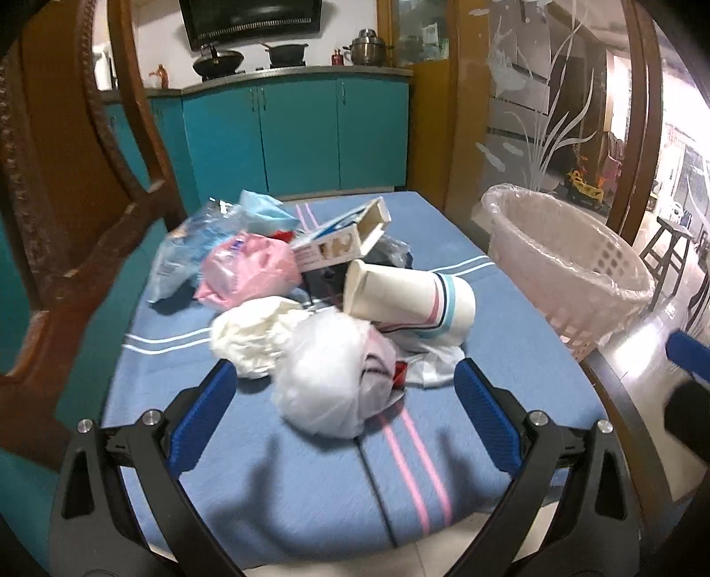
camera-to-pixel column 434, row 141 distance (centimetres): 120.6
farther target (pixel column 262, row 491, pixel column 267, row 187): pixel column 267, row 187
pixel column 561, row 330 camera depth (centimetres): 23.7
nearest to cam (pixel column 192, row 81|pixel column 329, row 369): pixel column 329, row 369
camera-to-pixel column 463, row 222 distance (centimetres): 113.2
